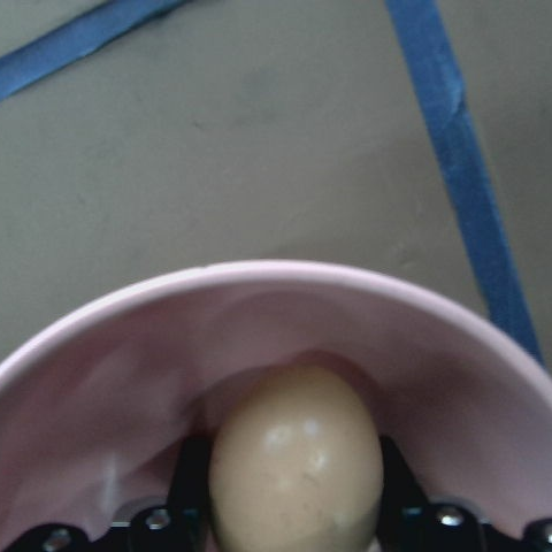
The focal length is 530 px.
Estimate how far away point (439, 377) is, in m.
0.144
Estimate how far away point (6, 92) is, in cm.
14.7
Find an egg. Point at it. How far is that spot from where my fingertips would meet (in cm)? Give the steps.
Where the fingertips would meet: at (285, 468), depth ≈ 16.0 cm
Egg: at (296, 457), depth ≈ 12.1 cm
Ahead = object depth - fingertip depth = 12.1 - 16.0 = -3.9 cm
Right of the fingertips ≈ -0.1 cm
Down from the fingertips ≈ -1.7 cm
Total distance = √(ahead² + right² + down²) = √((-3.9)² + (-0.1)² + (-1.7)²) = 4.3 cm
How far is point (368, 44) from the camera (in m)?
0.127
